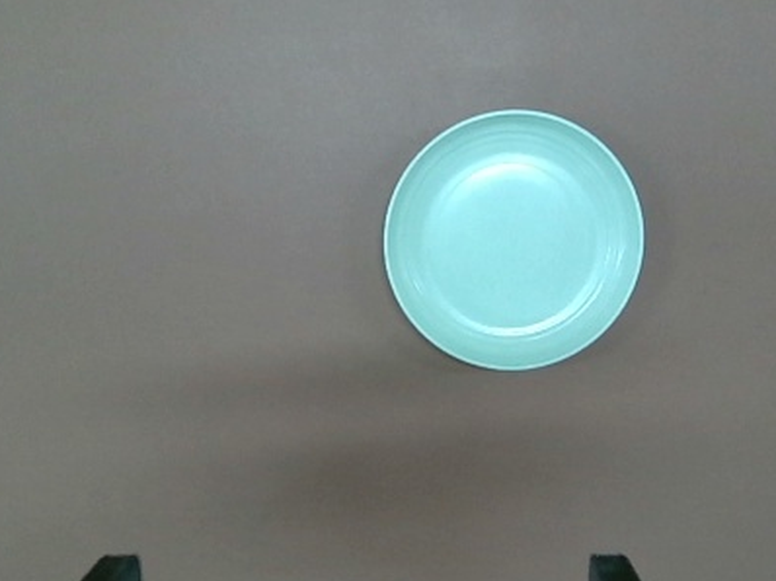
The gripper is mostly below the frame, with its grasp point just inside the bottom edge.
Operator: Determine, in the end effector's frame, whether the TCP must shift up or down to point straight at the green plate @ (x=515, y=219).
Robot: up
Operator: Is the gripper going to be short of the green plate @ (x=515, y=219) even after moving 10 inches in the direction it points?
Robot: yes
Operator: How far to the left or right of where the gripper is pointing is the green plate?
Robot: 3.4 inches to the right
